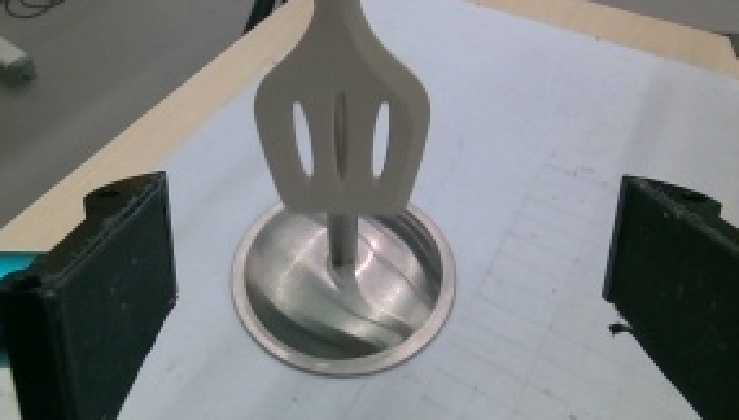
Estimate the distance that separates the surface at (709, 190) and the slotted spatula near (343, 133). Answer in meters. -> 0.313
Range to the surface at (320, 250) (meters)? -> 0.381
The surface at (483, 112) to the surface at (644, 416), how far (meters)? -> 0.260
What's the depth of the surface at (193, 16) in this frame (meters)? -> 1.705
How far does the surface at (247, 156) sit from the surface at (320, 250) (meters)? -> 0.116
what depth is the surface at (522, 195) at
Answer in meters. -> 0.427
